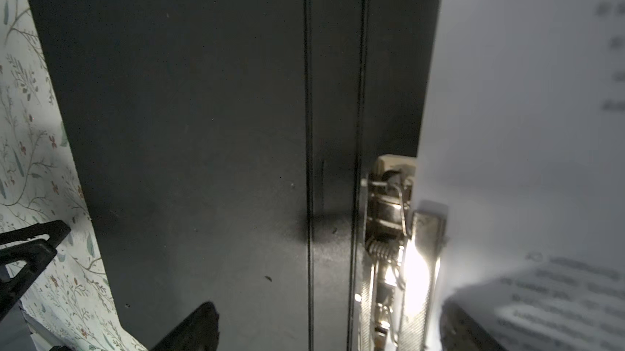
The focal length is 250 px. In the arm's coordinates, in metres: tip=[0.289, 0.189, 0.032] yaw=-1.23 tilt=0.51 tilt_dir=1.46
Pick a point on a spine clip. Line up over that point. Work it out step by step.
Spine clip: at (393, 266)
Going straight down, the gripper lands at: (348, 284)
Error right in the picture: about 0.020 m
Error up in the picture: about 0.018 m
Picture right, in the arm's axes = (cos(yaw), sin(yaw)) = (cos(-1.23), sin(-1.23)) = (0.334, -0.942)
Picture up, in the arm's axes = (-sin(yaw), cos(yaw)) = (0.942, 0.334)
Move = error right * picture right + error up * picture up = 0.020 * (0.334, -0.942) + 0.018 * (0.942, 0.334) = (0.024, -0.013) m
Target = tip + move = (0.289, 0.189) + (0.024, -0.013) = (0.313, 0.176) m
Length of the move = sqrt(0.024^2 + (-0.013)^2) = 0.027 m
Lined up before the move (within 0.02 m)? 0.027 >= 0.02, so no
